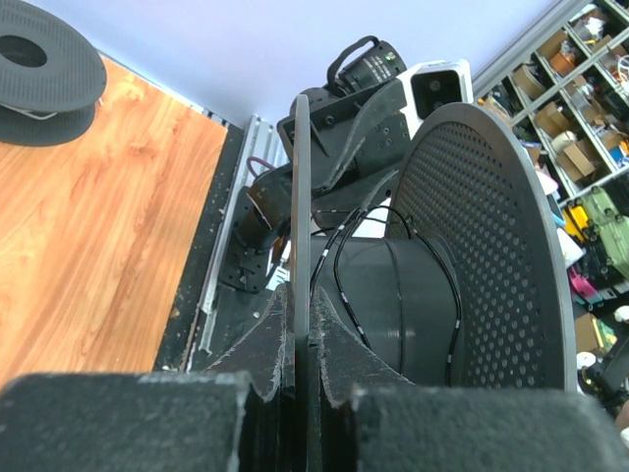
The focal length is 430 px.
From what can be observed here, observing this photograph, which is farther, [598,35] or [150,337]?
[598,35]

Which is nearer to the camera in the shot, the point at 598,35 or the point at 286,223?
the point at 286,223

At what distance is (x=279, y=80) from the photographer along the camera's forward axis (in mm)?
809

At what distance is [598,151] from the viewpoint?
4023 mm

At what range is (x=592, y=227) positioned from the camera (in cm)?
387.0

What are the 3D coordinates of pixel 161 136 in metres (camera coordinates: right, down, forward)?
(-0.247, -0.161, 0.680)

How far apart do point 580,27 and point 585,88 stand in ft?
3.071

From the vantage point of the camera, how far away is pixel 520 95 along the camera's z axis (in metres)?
4.711

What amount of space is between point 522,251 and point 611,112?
5.031 meters

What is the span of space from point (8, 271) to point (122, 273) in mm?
117

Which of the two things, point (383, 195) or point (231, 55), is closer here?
point (383, 195)

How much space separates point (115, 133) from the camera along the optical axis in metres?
0.626

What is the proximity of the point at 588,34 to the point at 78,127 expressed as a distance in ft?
17.983

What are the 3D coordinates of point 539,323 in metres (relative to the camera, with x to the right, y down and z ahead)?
(0.057, 0.022, 0.109)

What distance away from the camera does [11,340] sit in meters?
0.407

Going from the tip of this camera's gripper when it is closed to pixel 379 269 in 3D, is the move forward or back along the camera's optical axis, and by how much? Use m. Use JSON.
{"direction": "forward", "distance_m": 0.024}

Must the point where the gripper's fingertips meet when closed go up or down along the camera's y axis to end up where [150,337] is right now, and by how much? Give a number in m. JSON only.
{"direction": "down", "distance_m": 0.101}

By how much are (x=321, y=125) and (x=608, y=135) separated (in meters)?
4.649

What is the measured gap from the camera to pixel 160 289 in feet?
1.757

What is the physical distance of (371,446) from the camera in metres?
0.033

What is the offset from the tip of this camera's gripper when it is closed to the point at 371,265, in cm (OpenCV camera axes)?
(2.8, -0.7, 2.5)

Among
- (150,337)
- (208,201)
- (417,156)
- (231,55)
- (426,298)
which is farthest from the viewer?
(231,55)

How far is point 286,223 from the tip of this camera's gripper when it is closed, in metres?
0.425

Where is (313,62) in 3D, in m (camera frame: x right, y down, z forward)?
(-0.003, -0.318, 0.780)

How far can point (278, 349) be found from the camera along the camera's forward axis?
8.7 centimetres

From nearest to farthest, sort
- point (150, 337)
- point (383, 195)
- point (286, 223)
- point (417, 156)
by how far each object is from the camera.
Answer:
point (417, 156)
point (383, 195)
point (150, 337)
point (286, 223)

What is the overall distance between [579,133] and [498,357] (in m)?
4.959
